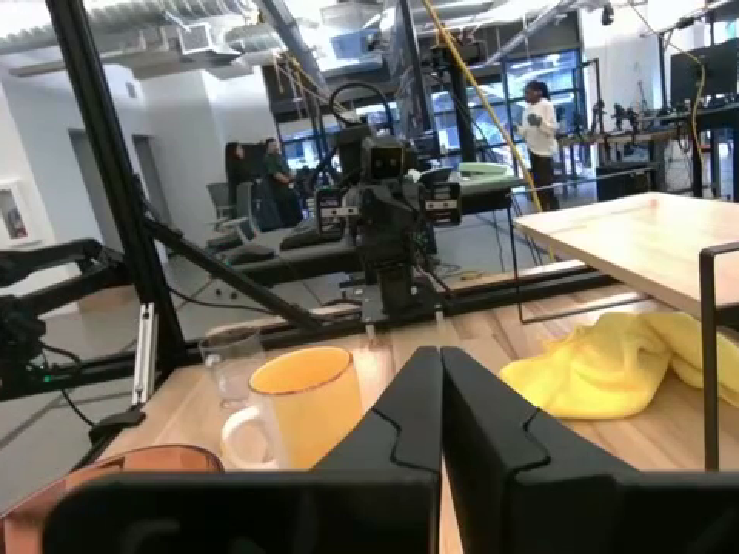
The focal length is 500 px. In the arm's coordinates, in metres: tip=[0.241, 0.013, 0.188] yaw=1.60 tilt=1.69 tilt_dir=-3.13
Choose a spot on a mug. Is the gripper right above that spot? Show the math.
Mug: at (300, 403)
Spot straight below the gripper: below the image
Gap right in the image ≈ -0.105 m
Gap up in the image ≈ 0.239 m
Image right, in the arm's axes = (cos(yaw), sin(yaw)) = (cos(1.60), sin(1.60)) = (-0.029, 1.000)
Image up, in the arm's axes = (-sin(yaw), cos(yaw)) = (-1.000, -0.029)
Move = gap right × image right + gap up × image up = -0.105 × (-0.029, 1.000) + 0.239 × (-1.000, -0.029) = (-0.236, -0.112) m
Goal = tip + move = (0.241, 0.013) + (-0.236, -0.112) = (0.005, -0.099) m
Length of the move = √((-0.236)² + (-0.112)²) = 0.261 m
Lined up (within 0.02 m)? 0.261 ≥ 0.02, so no
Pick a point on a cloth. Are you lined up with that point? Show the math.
Cloth: at (648, 370)
Spot straight below the gripper: below the image
Gap right in the image ≈ 0.192 m
Gap up in the image ≈ 0.325 m
Image right, in the arm's axes = (cos(yaw), sin(yaw)) = (cos(1.60), sin(1.60)) = (-0.029, 1.000)
Image up, in the arm's axes = (-sin(yaw), cos(yaw)) = (-1.000, -0.029)
Move = gap right × image right + gap up × image up = 0.192 × (-0.029, 1.000) + 0.325 × (-1.000, -0.029) = (-0.331, 0.183) m
Goal = tip + move = (0.241, 0.013) + (-0.331, 0.183) = (-0.090, 0.196) m
Length of the move = √((-0.331)² + 0.183²) = 0.378 m
Lined up (within 0.02 m)? 0.378 ≥ 0.02, so no
